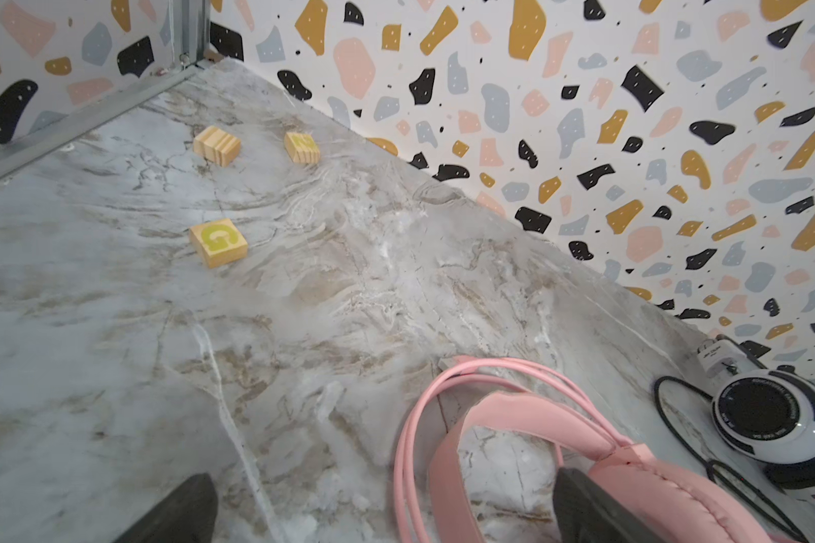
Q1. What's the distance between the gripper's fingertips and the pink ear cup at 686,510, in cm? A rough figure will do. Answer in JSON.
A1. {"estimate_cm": 21}

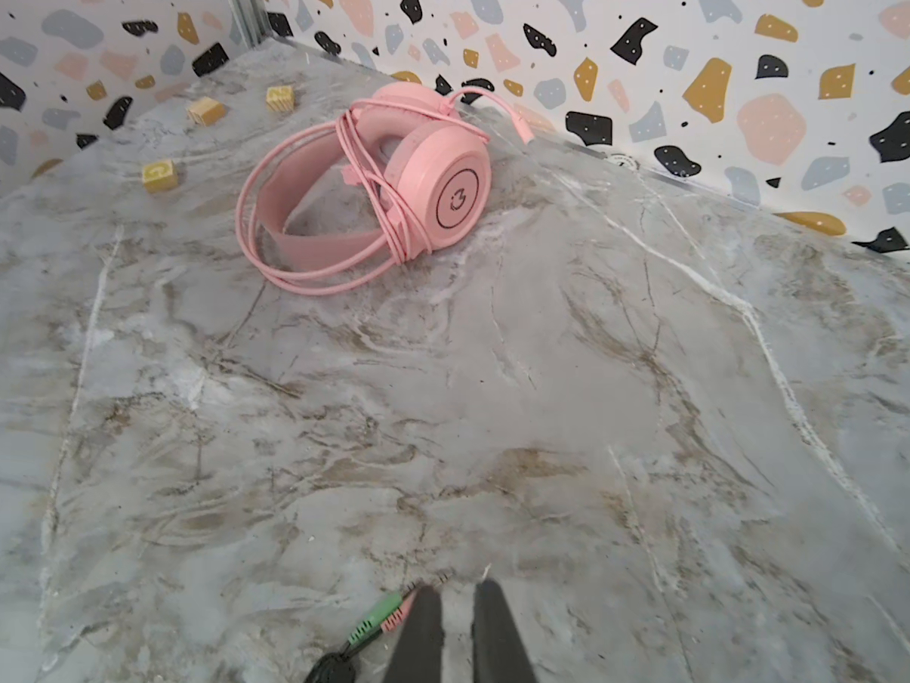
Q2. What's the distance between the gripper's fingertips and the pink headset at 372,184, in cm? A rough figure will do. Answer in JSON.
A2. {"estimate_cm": 36}

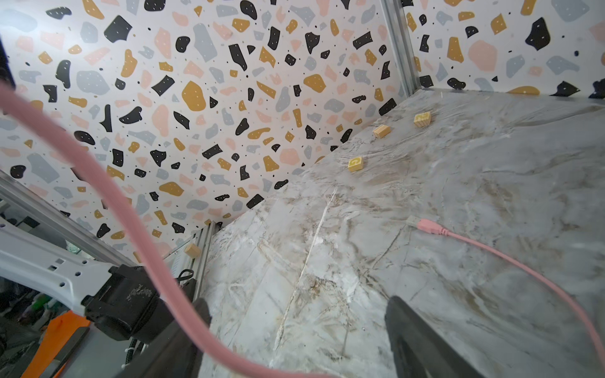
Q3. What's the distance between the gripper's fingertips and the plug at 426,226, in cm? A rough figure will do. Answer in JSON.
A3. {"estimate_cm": 26}

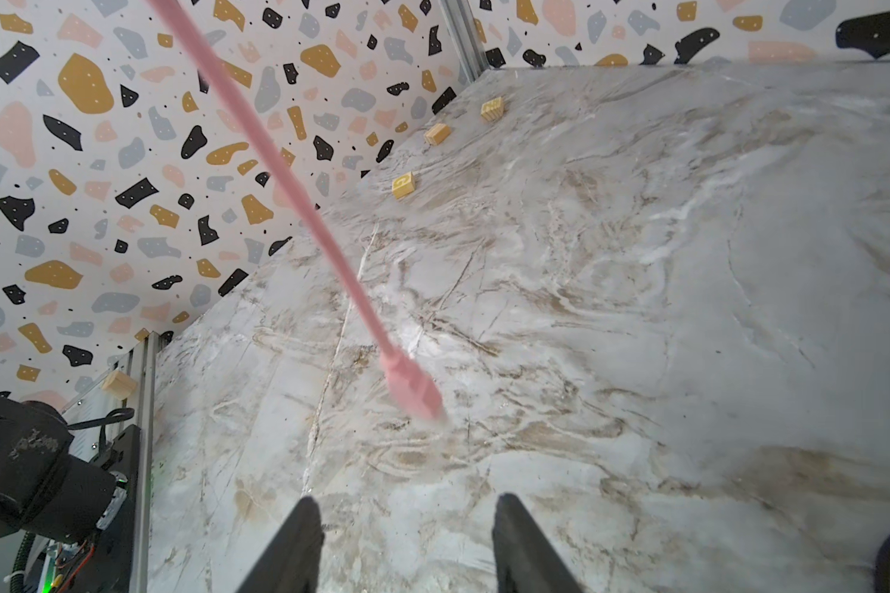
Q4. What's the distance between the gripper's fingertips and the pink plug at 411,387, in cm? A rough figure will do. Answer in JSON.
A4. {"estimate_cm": 24}

